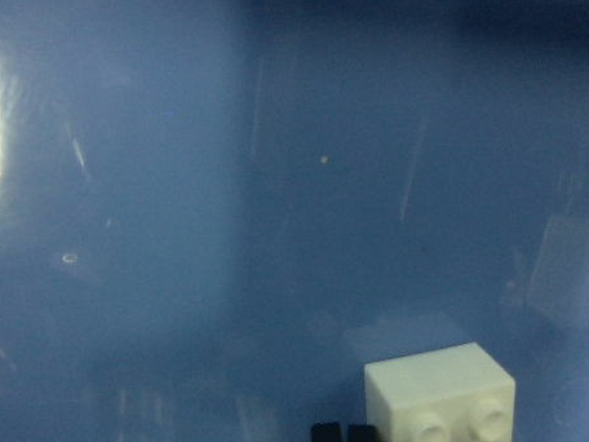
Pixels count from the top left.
depth check: the spot at pixel (239, 247) vs the spot at pixel (585, 384), which is farther
Answer:
The spot at pixel (585, 384)
Judging from the image, how far is the spot at pixel (239, 247) from the spot at pixel (320, 418)? No need to be exact. Don't use digits.
Answer:
Five centimetres
Find the distance between the spot at pixel (587, 191) and the camera. No need to be exact. Don't use digits.
Answer:
Sixteen centimetres
